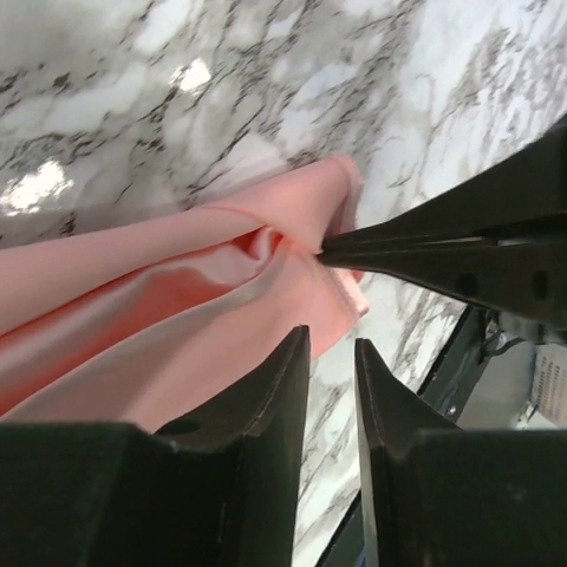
Measured from the fingertips, the pink cloth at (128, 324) is 0.061 meters away.
